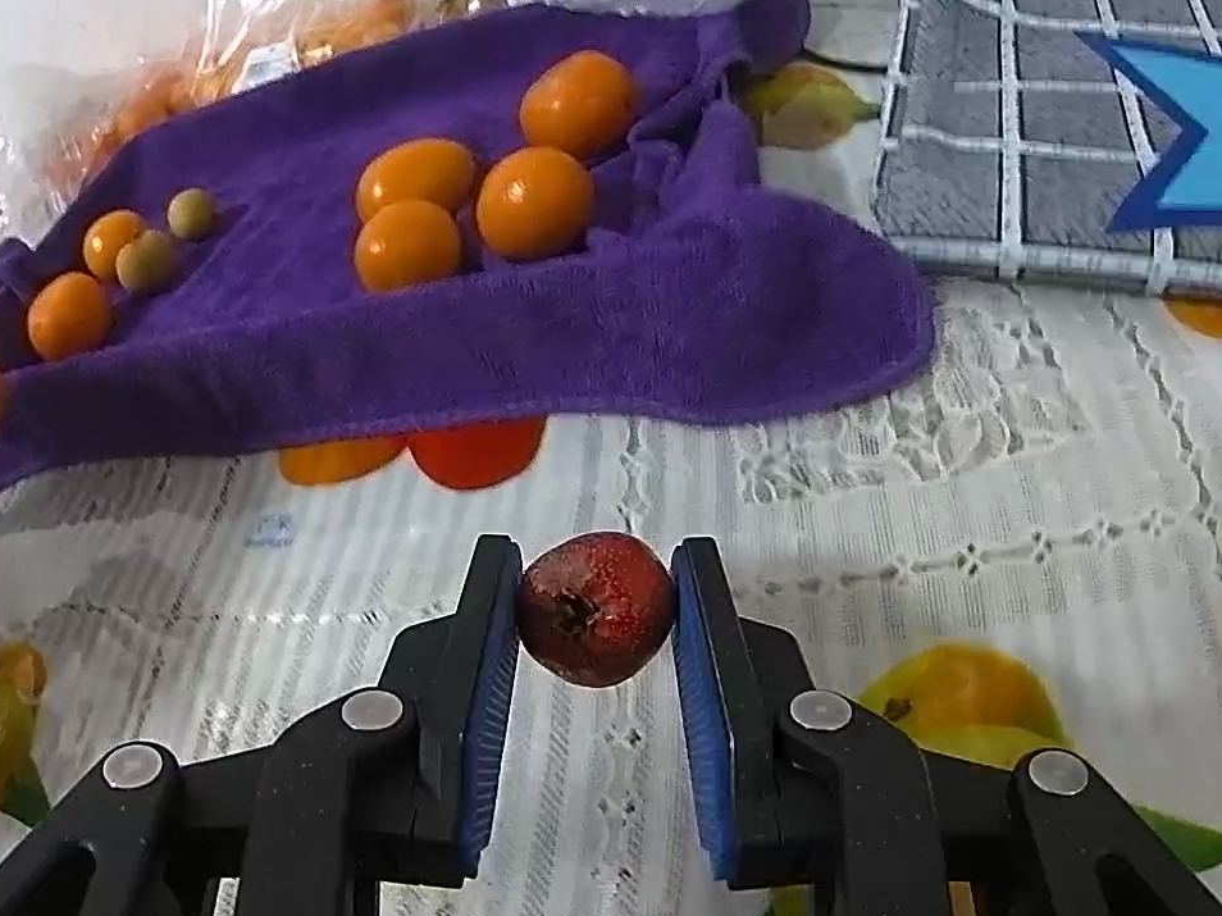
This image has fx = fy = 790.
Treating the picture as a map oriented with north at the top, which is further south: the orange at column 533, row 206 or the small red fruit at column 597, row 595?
the small red fruit
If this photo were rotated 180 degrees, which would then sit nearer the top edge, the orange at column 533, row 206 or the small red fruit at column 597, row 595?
the small red fruit
